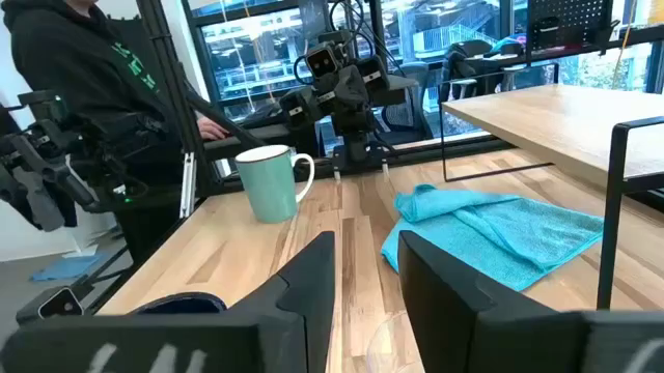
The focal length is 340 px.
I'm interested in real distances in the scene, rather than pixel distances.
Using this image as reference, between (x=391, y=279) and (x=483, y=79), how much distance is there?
302.4 cm

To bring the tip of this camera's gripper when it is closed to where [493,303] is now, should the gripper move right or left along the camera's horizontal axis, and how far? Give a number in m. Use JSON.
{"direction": "right", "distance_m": 0.018}

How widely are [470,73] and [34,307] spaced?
327.7 cm

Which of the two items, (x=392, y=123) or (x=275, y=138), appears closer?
(x=275, y=138)

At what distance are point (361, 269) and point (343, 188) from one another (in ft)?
0.981

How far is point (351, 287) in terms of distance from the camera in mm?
398

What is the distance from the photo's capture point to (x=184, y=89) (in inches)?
27.35

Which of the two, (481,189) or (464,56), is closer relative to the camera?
(481,189)

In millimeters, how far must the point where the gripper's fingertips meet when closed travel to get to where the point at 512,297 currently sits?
51

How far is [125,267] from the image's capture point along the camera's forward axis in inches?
22.49

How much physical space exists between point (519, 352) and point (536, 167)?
0.695m

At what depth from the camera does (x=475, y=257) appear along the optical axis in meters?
0.405

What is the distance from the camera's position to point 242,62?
3.102 meters

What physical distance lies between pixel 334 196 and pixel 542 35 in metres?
2.242

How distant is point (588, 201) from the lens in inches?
19.24

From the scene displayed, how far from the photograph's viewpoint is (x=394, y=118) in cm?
255.5

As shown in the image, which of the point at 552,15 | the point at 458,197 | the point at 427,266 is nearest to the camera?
the point at 427,266

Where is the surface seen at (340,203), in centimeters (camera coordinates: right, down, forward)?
(0.5, 3.1, 63.4)

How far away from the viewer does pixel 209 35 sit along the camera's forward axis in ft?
9.805

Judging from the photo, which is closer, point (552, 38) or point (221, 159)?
point (221, 159)

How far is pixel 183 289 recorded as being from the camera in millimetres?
451

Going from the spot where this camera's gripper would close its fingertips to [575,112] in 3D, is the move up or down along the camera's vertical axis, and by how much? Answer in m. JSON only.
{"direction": "up", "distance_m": 0.106}

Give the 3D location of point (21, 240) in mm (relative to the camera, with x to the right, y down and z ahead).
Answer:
(-2177, 370, 2273)

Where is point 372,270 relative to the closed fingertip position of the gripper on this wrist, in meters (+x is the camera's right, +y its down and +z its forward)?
(0.033, 0.087, 0.312)

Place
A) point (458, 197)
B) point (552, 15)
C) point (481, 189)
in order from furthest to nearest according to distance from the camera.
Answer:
point (552, 15)
point (481, 189)
point (458, 197)

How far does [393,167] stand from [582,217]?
39.9cm

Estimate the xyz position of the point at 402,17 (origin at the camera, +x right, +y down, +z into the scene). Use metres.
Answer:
(0.589, -1.573, 3.077)
